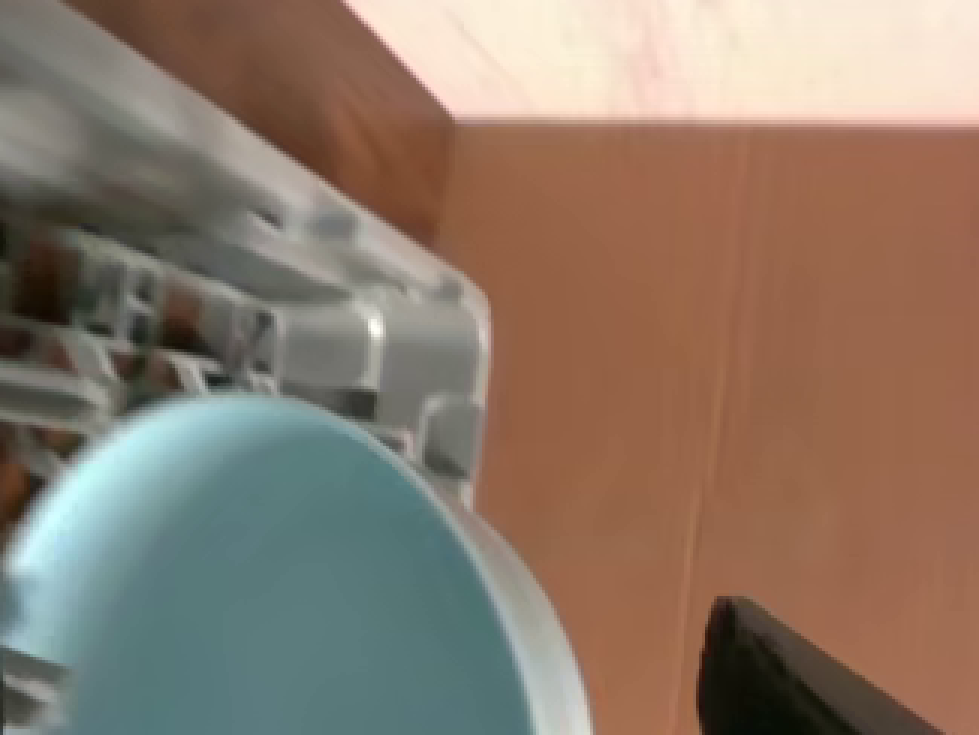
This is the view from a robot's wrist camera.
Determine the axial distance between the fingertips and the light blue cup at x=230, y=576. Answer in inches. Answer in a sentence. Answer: Counting only the direction the gripper points, the light blue cup at x=230, y=576 is ahead of the jaw tips by 3.3 inches.
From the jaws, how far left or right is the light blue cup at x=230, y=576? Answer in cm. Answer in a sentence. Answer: To line the gripper up with the light blue cup at x=230, y=576, it needs to move 2.6 centimeters to the left.
